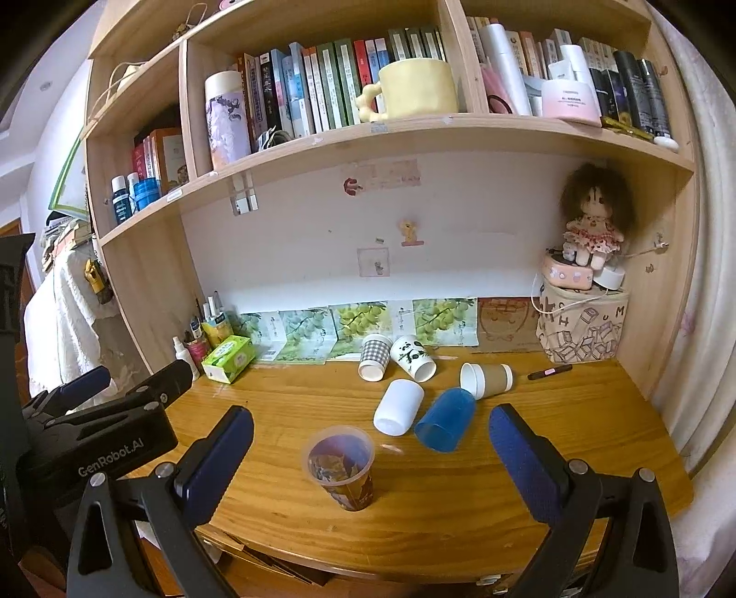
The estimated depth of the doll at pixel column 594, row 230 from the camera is 40.7 centimetres.
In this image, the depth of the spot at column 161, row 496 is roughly 5.2 centimetres.
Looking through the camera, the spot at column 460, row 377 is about 54.6 centimetres away.
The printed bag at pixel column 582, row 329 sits 46.5 centimetres from the camera.
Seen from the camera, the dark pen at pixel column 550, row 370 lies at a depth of 48.9 centimetres.
